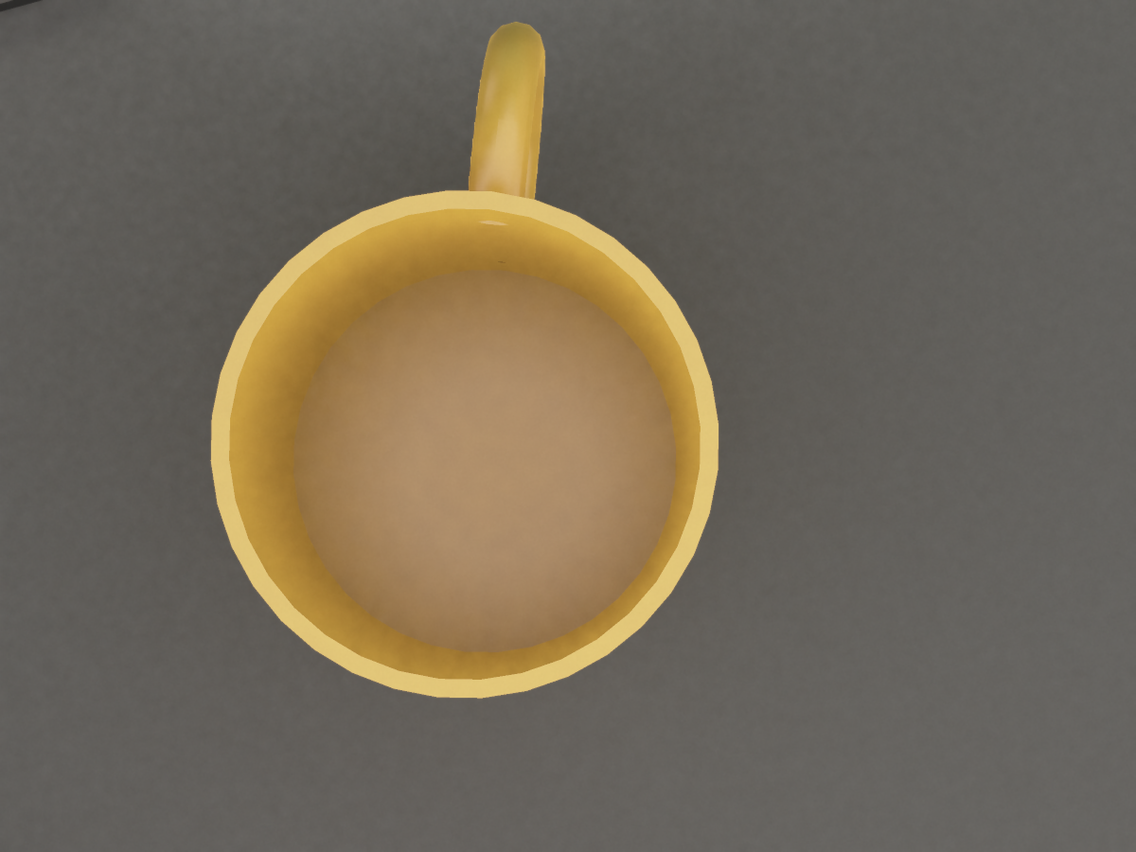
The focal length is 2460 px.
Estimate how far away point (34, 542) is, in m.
0.501
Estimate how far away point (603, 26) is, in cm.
50.5
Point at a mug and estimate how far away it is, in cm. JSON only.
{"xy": [467, 427], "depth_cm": 49.8}
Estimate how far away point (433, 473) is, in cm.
49.7
